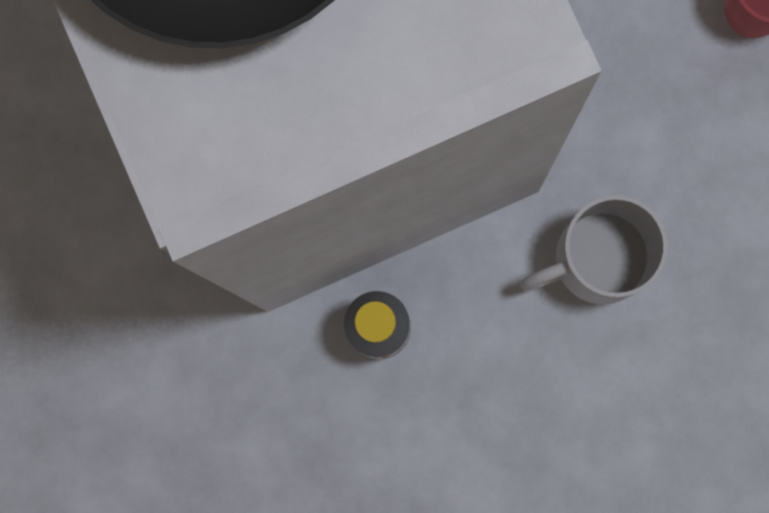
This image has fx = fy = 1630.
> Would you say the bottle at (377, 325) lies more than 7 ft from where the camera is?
no
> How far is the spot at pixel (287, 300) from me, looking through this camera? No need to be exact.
4 ft
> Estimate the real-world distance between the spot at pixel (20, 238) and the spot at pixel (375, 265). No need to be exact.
1 ft
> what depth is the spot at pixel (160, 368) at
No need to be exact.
4 ft
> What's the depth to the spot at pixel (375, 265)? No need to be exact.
4 ft
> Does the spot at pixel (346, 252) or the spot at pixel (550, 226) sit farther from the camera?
the spot at pixel (550, 226)
